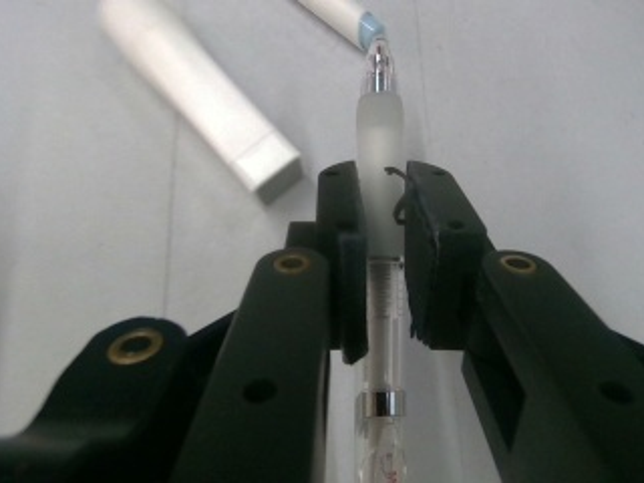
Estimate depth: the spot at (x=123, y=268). Approximately 15.0 cm.
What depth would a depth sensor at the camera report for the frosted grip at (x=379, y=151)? 10.0 cm from the camera.
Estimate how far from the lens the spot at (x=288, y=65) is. 16.5 cm, roughly.
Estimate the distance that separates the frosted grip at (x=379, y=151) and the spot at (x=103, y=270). I'd say 10.4 cm.
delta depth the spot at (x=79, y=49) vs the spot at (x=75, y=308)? Close to 2.7 cm.
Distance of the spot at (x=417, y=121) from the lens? Somewhere near 15.5 cm.
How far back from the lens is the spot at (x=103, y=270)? Somewhere near 15.1 cm.
